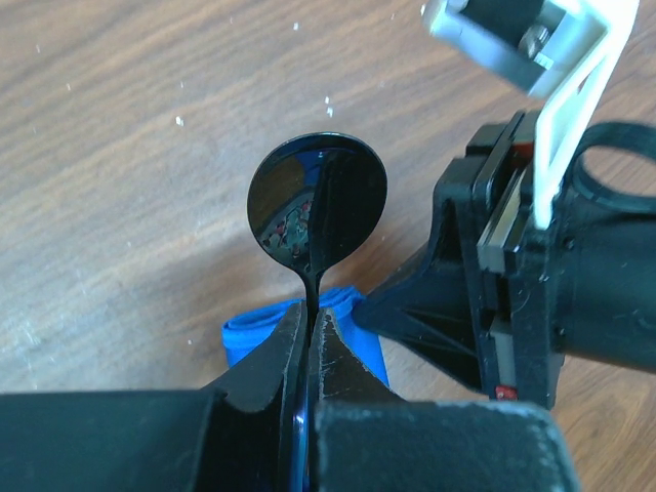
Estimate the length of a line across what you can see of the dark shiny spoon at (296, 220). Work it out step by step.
Actual size: about 3.5 cm
Edge pixels: (249, 193), (352, 252)
Size in pixels = sqrt((352 - 249)^2 + (252 - 193)^2) = 119 px
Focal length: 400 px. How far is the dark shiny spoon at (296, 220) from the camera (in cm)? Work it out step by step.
Distance = focal length * actual size / size in pixels = 400 * 3.5 / 119 = 11.8 cm
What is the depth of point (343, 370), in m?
0.086
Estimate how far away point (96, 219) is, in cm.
19.6
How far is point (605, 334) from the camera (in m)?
0.118
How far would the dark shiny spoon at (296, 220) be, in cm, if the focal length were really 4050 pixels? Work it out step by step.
Distance = focal length * actual size / size in pixels = 4050 * 3.5 / 119 = 119.1 cm
